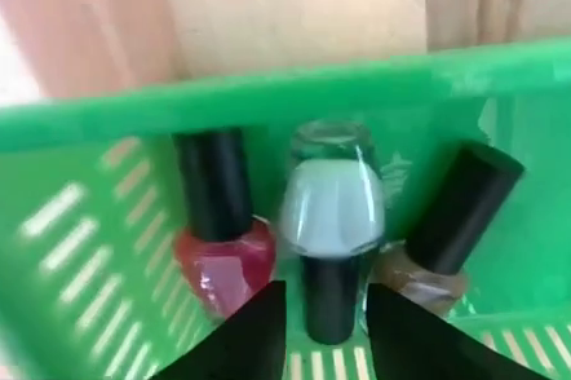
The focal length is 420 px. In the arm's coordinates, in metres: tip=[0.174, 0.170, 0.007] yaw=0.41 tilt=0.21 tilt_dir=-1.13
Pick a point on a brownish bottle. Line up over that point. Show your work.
Brownish bottle: at (429, 273)
Where the gripper would land: (327, 289)
Error right in the image: about 0.027 m
Error up in the image: about 0.005 m
Image right, in the arm's axes = (cos(yaw), sin(yaw)) = (cos(0.41), sin(0.41)) = (0.917, 0.399)
Image up, in the arm's axes = (-sin(yaw), cos(yaw)) = (-0.399, 0.917)
Move = error right * image right + error up * image up = 0.027 * (0.917, 0.399) + 0.005 * (-0.399, 0.917) = (0.023, 0.015) m
Goal = tip + move = (0.174, 0.170) + (0.023, 0.015) = (0.197, 0.185) m
Length of the move = sqrt(0.023^2 + 0.015^2) = 0.027 m
Already lined up (within 0.02 m)? 0.027 >= 0.02, so no
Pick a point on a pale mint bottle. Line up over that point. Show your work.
Pale mint bottle: at (331, 210)
Where the gripper would land: (327, 289)
Error right in the image: about -0.001 m
Error up in the image: about 0.027 m
Image right, in the arm's axes = (cos(yaw), sin(yaw)) = (cos(0.41), sin(0.41)) = (0.917, 0.399)
Image up, in the arm's axes = (-sin(yaw), cos(yaw)) = (-0.399, 0.917)
Move = error right * image right + error up * image up = -0.001 * (0.917, 0.399) + 0.027 * (-0.399, 0.917) = (-0.012, 0.024) m
Goal = tip + move = (0.174, 0.170) + (-0.012, 0.024) = (0.162, 0.194) m
Length of the move = sqrt((-0.012)^2 + 0.024^2) = 0.027 m
Already lined up (within 0.02 m)? 0.027 >= 0.02, so no
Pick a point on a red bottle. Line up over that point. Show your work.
Red bottle: at (222, 257)
Where the gripper would land: (327, 289)
Error right in the image: about -0.028 m
Error up in the image: about 0.012 m
Image right, in the arm's axes = (cos(yaw), sin(yaw)) = (cos(0.41), sin(0.41)) = (0.917, 0.399)
Image up, in the arm's axes = (-sin(yaw), cos(yaw)) = (-0.399, 0.917)
Move = error right * image right + error up * image up = -0.028 * (0.917, 0.399) + 0.012 * (-0.399, 0.917) = (-0.030, 0.000) m
Goal = tip + move = (0.174, 0.170) + (-0.030, 0.000) = (0.144, 0.170) m
Length of the move = sqrt((-0.030)^2 + 0.000^2) = 0.030 m
Already lined up (within 0.02 m)? 0.030 >= 0.02, so no
